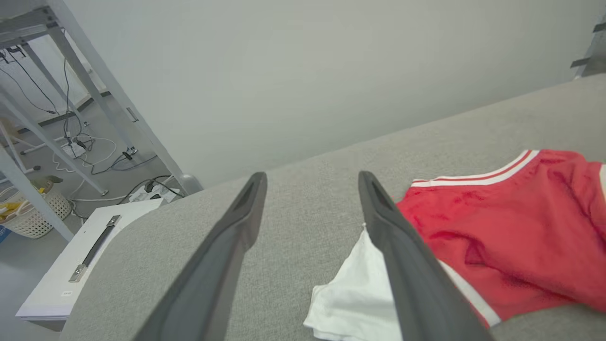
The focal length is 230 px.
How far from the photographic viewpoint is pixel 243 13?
42.3 cm

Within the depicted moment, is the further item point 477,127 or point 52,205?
point 52,205

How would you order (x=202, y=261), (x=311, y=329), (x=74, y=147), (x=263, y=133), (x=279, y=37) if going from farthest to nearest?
(x=74, y=147) > (x=263, y=133) > (x=279, y=37) > (x=311, y=329) > (x=202, y=261)

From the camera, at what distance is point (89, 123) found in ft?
6.38

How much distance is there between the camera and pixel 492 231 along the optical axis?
0.623 ft

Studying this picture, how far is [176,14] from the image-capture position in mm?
407

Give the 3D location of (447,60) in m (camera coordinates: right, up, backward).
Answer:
(0.347, 0.245, -0.542)

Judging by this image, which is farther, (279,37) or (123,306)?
(279,37)

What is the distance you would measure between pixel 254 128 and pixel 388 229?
0.54m

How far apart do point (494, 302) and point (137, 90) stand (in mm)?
640

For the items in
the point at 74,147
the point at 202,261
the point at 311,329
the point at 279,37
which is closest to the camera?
the point at 202,261

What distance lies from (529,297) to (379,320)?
0.12m

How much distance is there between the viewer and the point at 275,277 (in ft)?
0.78

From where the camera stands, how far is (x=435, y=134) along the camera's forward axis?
0.37 meters

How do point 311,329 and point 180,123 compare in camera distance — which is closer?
point 311,329

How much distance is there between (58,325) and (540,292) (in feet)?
2.98

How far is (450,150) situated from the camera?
328mm

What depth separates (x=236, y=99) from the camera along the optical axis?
1.720 ft

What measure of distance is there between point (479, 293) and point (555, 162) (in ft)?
0.69

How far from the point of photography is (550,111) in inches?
13.95

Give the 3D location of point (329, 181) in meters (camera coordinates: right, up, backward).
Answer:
(0.039, -0.027, -0.330)

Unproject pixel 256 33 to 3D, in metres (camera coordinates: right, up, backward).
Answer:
(-0.090, 0.252, -0.447)

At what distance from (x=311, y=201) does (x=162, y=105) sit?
420 mm
